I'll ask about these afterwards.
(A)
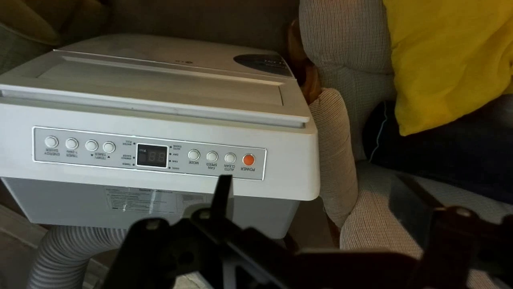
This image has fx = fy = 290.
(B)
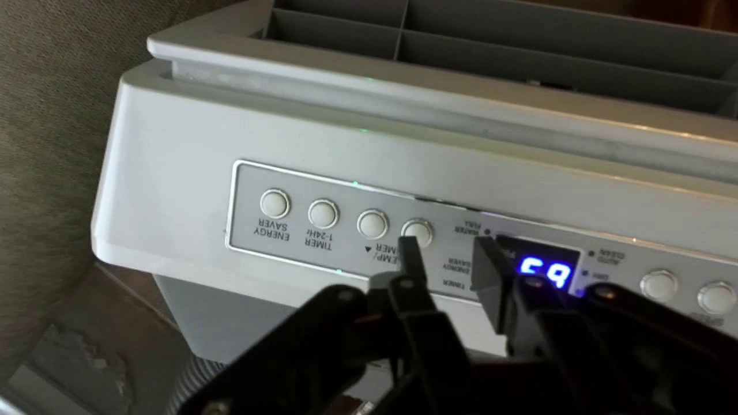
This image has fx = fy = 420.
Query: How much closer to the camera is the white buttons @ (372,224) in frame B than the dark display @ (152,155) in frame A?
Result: 198 millimeters
